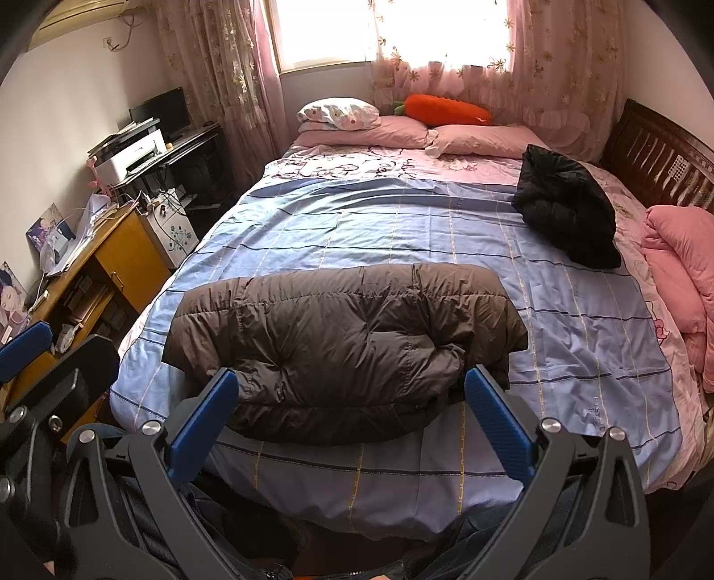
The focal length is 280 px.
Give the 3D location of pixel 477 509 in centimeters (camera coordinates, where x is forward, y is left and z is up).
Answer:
(27.3, -18.1, -31.6)

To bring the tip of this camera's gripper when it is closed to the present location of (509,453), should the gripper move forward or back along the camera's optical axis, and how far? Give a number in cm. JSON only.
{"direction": "back", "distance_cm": 5.9}

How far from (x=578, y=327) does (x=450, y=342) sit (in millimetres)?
369

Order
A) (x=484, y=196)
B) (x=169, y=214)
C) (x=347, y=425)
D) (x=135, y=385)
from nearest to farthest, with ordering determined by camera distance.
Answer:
(x=347, y=425) < (x=135, y=385) < (x=484, y=196) < (x=169, y=214)

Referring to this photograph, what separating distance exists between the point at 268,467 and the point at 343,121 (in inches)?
55.45

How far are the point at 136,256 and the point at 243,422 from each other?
1.36 meters

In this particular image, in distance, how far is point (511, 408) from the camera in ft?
0.26

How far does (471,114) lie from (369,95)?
0.62 metres

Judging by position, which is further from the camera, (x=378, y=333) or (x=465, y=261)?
(x=465, y=261)

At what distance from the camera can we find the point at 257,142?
1.57 m

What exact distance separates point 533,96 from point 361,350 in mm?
1753

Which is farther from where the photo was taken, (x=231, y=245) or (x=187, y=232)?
(x=187, y=232)

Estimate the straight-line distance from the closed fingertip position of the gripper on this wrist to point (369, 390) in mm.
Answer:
223

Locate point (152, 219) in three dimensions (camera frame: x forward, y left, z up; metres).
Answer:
(1.256, 1.178, 0.426)

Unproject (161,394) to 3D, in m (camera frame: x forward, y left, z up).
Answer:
(0.442, 0.401, -0.215)

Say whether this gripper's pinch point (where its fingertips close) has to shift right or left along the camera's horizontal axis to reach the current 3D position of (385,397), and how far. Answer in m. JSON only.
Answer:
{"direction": "right", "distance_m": 0.039}

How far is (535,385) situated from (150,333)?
2.864 ft

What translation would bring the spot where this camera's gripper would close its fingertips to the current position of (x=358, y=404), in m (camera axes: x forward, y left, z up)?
(0.200, -0.005, -0.107)

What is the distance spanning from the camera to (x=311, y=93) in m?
1.40

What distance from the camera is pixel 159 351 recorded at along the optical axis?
1.721 feet

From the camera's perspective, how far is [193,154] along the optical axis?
1576mm

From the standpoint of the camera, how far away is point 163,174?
4.356ft

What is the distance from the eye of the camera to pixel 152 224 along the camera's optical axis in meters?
1.26

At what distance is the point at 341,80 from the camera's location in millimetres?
1315

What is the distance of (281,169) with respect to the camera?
45.18 inches

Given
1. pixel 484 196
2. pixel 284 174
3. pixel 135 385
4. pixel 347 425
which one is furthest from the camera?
pixel 284 174

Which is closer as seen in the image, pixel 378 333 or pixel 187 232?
pixel 378 333
